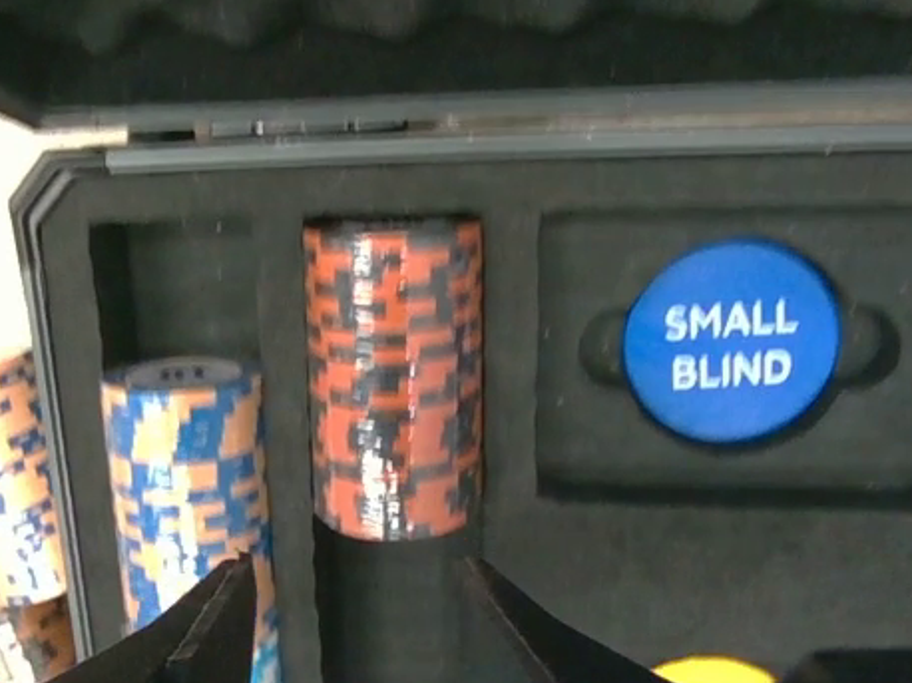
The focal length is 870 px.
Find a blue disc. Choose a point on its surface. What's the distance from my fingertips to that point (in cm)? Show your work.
Where the fingertips would meet: pixel (354, 571), depth ≈ 14.6 cm
Blue disc: pixel (729, 335), depth ≈ 20.2 cm
Ahead = object depth - fingertip depth = 20.2 - 14.6 = 5.6 cm
Right of the fingertips ≈ 8.7 cm
Down from the fingertips ≈ -4.1 cm
Total distance = sqrt(ahead^2 + right^2 + down^2) = sqrt(5.6^2 + 8.7^2 + (-4.1)^2) = 11.1 cm
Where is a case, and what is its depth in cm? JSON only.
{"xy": [648, 62], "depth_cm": 17.2}
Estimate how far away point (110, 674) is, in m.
0.088
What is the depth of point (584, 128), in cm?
18.1
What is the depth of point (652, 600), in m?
0.204
